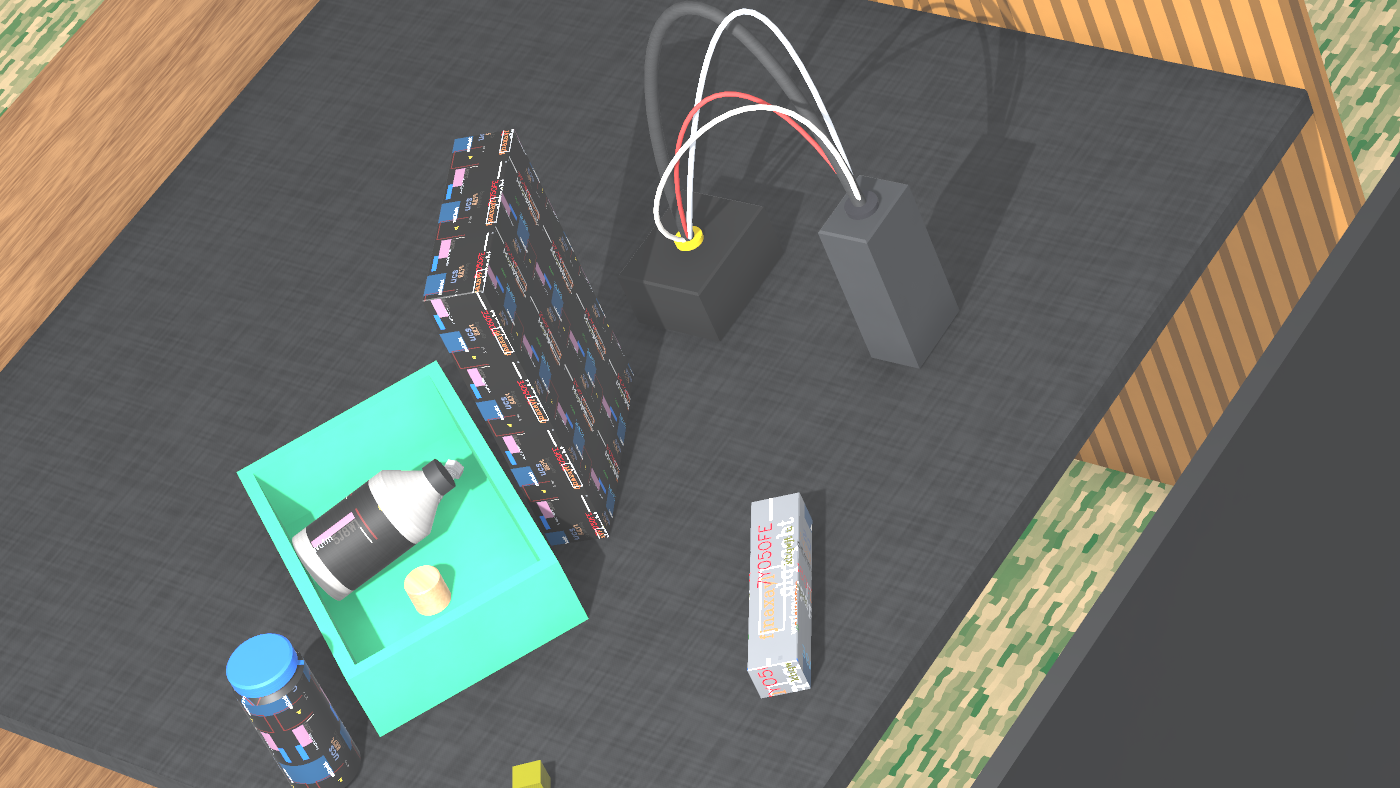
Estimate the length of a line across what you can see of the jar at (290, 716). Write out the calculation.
Actual span ~ 6.2 cm
Edge pixels: (260, 735), (325, 695)
Span in the image = sqrt((325 - 260)**2 + (735 - 695)**2) = 76 px
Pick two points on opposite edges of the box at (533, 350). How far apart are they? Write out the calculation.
Actual span ~ 33.2 cm
Edge pixels: (448, 174), (612, 511)
Span in the image = sqrt((612 - 448)**2 + (511 - 174)**2) = 375 px
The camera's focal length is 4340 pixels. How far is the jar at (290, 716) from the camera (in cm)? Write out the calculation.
Distance = focal length * actual span / span in the image = 4340 * 6.2 / 76 = 354.1 cm
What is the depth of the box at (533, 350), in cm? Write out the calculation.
Distance = focal length * actual span / span in the image = 4340 * 33.2 / 375 = 384.2 cm
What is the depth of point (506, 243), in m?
3.56
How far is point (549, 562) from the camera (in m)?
3.59
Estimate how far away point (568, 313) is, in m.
3.68
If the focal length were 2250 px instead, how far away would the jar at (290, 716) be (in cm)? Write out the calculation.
Distance = focal length * actual span / span in the image = 2250 * 6.2 / 76 = 183.6 cm
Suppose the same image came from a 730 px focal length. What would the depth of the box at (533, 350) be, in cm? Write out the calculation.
Distance = focal length * actual span / span in the image = 730 * 33.2 / 375 = 64.6 cm
